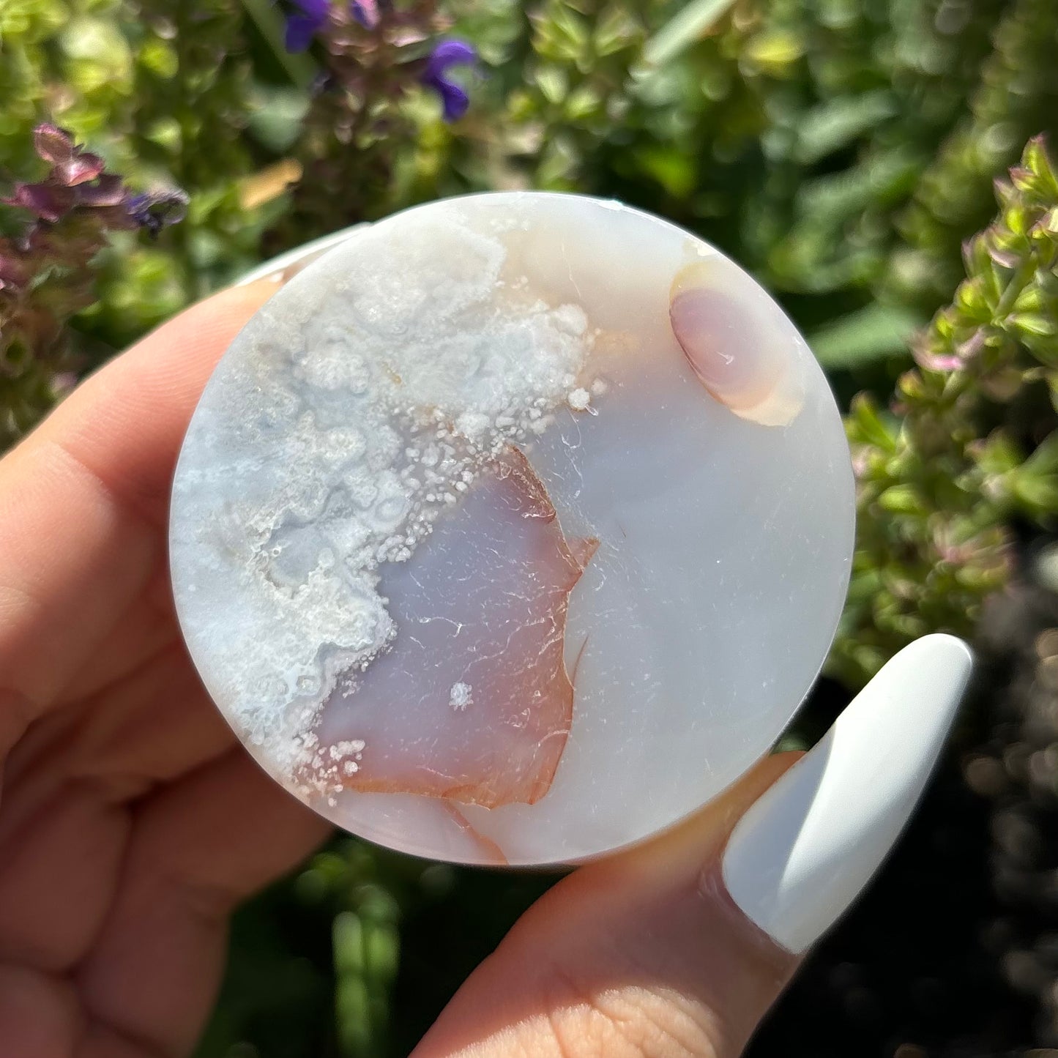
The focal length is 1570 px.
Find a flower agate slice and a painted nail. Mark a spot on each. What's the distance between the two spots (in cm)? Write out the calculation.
Flower agate slice: pixel (514, 526), depth ≈ 13.5 cm
Painted nail: pixel (846, 796), depth ≈ 13.6 cm
Gap across the image ≈ 3.7 cm
Depth gap = 13.6 - 13.5 = 0.1 cm
Total distance = √(gap across the image² + depth gap²) = √(3.7² + 0.1²) = 3.7 cm
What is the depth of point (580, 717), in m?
0.134
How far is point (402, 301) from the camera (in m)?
0.139
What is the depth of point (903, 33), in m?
0.199
